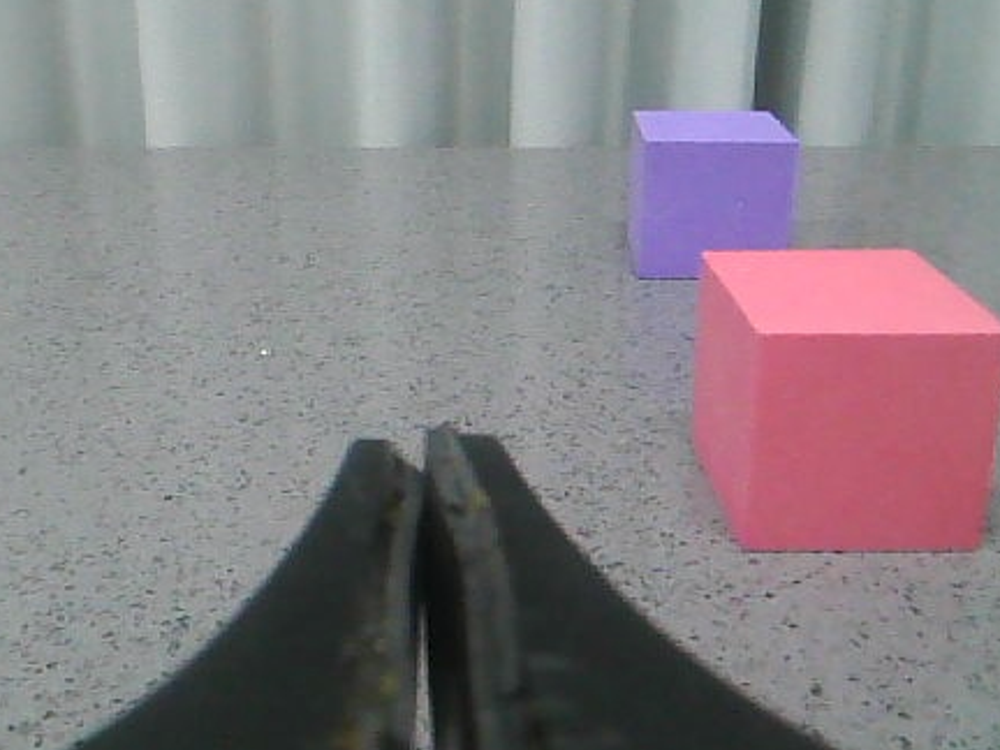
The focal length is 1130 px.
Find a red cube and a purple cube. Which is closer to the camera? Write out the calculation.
Red cube: pixel (848, 399), depth ≈ 27.8 cm
Purple cube: pixel (711, 190), depth ≈ 46.5 cm
Depths: 27.8 < 46.5
Closer to the camera: red cube
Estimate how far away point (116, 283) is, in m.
0.48
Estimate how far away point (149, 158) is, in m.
0.69
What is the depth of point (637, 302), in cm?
45.4
